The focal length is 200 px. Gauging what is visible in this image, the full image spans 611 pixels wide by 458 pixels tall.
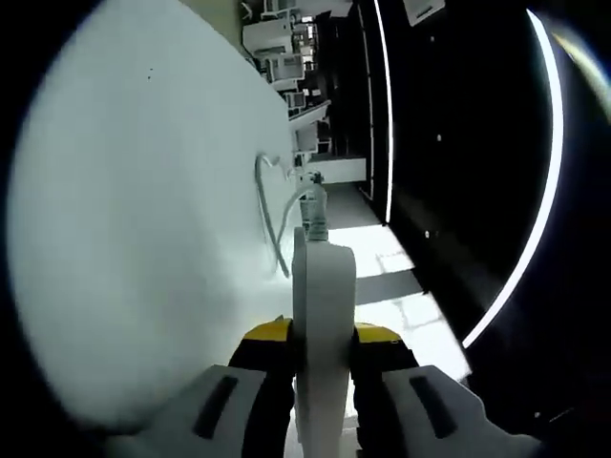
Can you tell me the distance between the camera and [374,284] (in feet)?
11.126

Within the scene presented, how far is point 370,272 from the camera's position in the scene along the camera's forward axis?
3.719m

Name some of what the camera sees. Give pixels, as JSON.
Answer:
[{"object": "desk", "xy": [134, 211]}]

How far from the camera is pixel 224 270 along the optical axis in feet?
0.429

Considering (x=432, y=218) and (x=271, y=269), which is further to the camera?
(x=432, y=218)

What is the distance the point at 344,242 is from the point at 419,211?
1858 millimetres

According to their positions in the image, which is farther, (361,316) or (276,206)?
(361,316)

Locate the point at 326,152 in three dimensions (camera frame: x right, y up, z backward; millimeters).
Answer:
(227, 2463, -6073)

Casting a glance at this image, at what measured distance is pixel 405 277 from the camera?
3.458 metres

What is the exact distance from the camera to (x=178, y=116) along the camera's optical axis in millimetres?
76

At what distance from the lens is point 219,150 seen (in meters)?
0.135

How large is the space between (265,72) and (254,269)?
3484 mm

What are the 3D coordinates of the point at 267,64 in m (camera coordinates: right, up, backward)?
(-0.787, 2.542, -2.236)

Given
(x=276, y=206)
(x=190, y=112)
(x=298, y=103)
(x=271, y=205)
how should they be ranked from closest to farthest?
1. (x=190, y=112)
2. (x=271, y=205)
3. (x=276, y=206)
4. (x=298, y=103)

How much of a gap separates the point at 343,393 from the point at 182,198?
0.461 ft

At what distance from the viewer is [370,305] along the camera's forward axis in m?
3.032

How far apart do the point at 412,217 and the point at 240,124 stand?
4044mm

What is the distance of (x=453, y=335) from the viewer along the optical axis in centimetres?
220.9
